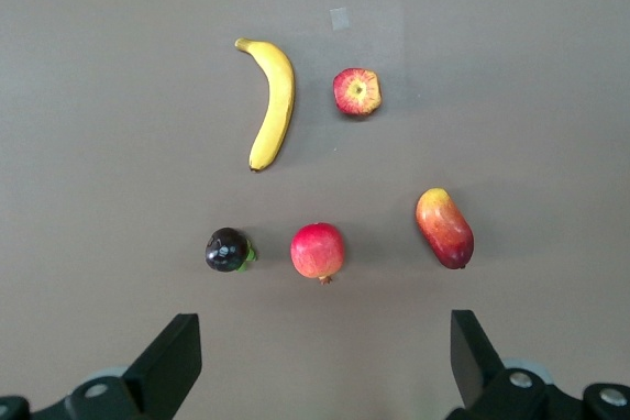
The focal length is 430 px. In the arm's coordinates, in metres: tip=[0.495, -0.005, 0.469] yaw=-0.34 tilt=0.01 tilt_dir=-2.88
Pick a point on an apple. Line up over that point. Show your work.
Apple: pixel (355, 85)
Going straight down, the gripper lands at: (351, 172)
Gap right in the picture ≈ 0.010 m
Gap up in the picture ≈ 0.125 m
Picture right, in the arm's axes = (cos(yaw), sin(yaw)) = (cos(-0.34), sin(-0.34)) = (0.943, -0.333)
Picture up, in the arm's axes = (-sin(yaw), cos(yaw)) = (0.333, 0.943)
Move = gap right × picture right + gap up × picture up = 0.010 × (0.943, -0.333) + 0.125 × (0.333, 0.943) = (0.051, 0.115) m
Target = tip + move = (0.495, -0.005) + (0.051, 0.115) = (0.546, 0.110) m
Distance to move = √(0.051² + 0.115²) = 0.126 m
Lined up to begin with (within 0.02 m)? 0.126 ≥ 0.02, so no
